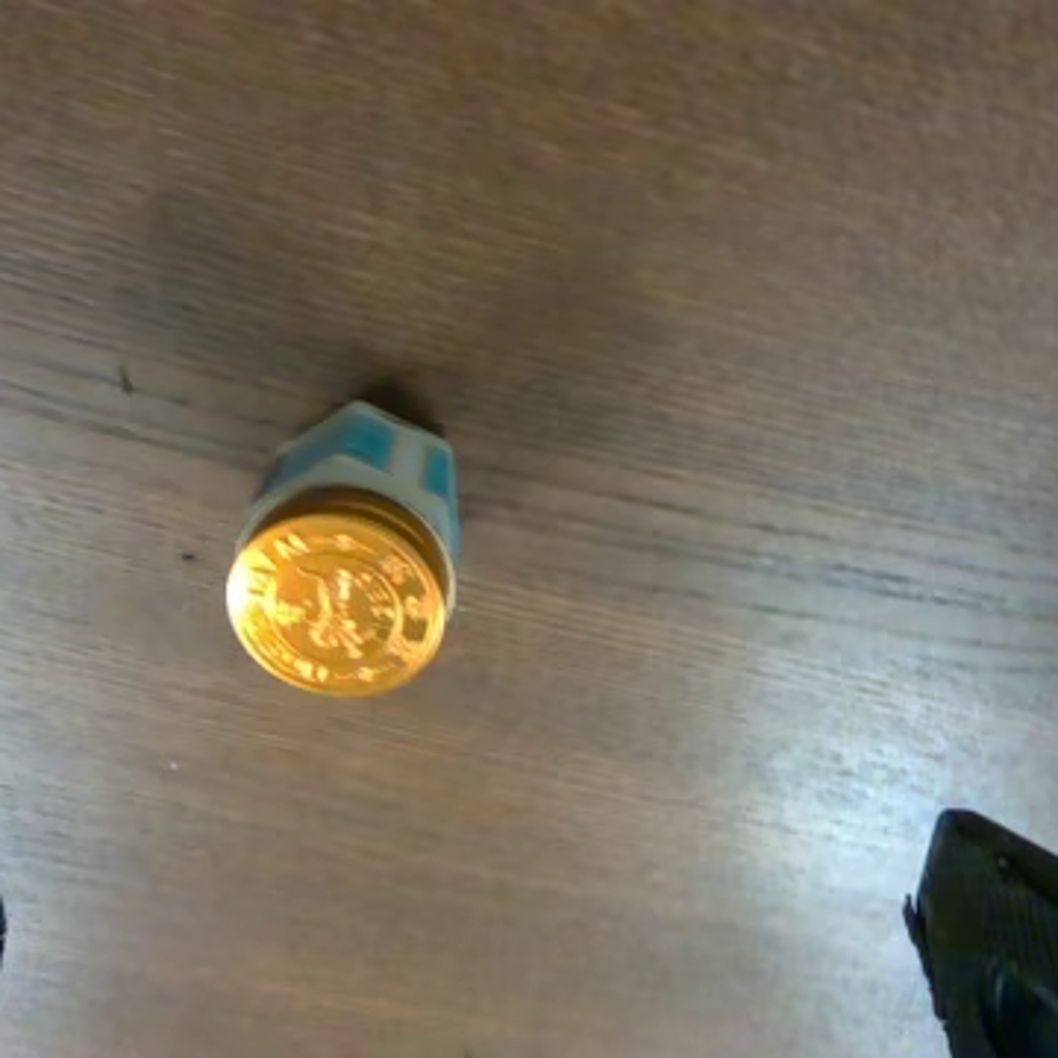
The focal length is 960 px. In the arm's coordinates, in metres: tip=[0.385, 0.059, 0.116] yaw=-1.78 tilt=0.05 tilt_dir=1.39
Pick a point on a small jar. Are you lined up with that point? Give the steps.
Small jar: at (342, 574)
Going straight down, the gripper lands at: (491, 429)
Offset right in the picture ≈ -0.024 m
Offset up in the picture ≈ -0.008 m
Picture right, in the arm's axes = (cos(yaw), sin(yaw)) = (cos(-1.78), sin(-1.78)) = (-0.208, -0.978)
Picture up, in the arm's axes = (-sin(yaw), cos(yaw)) = (0.978, -0.208)
Move = offset right × picture right + offset up × picture up = -0.024 × (-0.208, -0.978) + (-0.008) × (0.978, -0.208) = (-0.003, 0.025) m
Goal = tip + move = (0.385, 0.059) + (-0.003, 0.025) = (0.382, 0.084) m
Length of the move = √((-0.003)² + 0.025²) = 0.025 m
Lined up (within 0.02 m)? 0.025 ≥ 0.02, so no
